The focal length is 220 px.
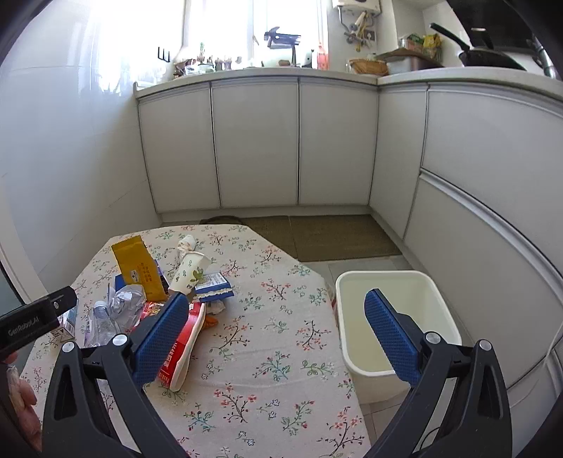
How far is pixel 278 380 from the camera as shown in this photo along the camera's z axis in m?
0.24

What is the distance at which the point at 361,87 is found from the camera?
813mm

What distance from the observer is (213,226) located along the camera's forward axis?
573mm

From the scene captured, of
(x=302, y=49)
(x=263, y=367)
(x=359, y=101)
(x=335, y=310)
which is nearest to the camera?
(x=263, y=367)

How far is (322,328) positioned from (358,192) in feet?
3.11

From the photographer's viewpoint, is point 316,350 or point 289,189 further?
point 289,189

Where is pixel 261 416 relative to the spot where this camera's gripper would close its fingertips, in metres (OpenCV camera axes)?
(-0.020, 0.185, 0.062)

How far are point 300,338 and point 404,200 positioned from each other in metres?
0.75

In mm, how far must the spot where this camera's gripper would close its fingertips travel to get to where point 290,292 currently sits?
260

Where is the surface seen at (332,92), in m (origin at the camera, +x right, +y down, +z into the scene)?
(0.255, -0.652, 0.833)

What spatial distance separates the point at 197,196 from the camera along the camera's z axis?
1.08 metres

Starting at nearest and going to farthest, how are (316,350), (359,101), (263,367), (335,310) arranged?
(263,367)
(316,350)
(335,310)
(359,101)

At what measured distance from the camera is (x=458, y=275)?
47.1cm

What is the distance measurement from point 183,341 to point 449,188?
75.6 centimetres

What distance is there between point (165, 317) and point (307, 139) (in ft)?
3.32

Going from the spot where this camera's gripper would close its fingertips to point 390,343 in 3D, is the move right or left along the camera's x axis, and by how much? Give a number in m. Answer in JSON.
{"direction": "right", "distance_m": 0.047}

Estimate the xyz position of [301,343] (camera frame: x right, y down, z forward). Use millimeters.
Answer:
(35, 160, 287)

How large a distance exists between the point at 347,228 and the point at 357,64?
897mm

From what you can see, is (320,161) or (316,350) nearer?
(316,350)

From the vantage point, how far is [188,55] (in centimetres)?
110.2

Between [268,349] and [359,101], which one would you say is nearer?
[268,349]

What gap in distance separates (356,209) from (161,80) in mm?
1441

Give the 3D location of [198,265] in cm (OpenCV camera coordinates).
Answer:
(-13.4, 5.6, 35.1)

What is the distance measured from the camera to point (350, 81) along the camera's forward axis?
801mm

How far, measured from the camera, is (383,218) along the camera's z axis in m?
0.98

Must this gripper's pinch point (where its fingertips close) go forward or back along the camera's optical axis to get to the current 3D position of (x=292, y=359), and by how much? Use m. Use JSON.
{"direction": "forward", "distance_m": 0.135}

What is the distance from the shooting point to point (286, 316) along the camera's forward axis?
13.10 inches
